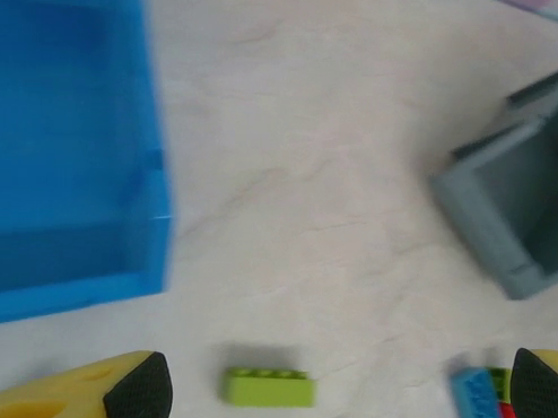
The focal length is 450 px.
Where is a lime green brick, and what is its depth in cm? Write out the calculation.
Pixel: (261, 388)
Endpoints: (224, 387), (315, 387)
Size in pixels = 315 - 224 = 91 px
True size ≈ 6.6 cm
Depth = focal length × true size / size in pixels = 450 × 6.6 / 91 = 32.6 cm
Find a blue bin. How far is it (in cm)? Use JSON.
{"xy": [76, 198], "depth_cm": 30.2}
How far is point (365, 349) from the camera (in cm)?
39.0
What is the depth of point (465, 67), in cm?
54.5
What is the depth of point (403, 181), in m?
0.45
